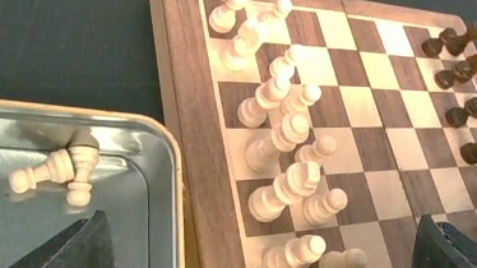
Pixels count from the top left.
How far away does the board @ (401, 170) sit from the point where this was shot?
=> approx. 32.8 cm
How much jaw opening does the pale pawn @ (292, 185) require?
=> approx. 1.5 cm
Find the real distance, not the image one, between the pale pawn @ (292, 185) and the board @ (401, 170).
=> approx. 12.3 cm
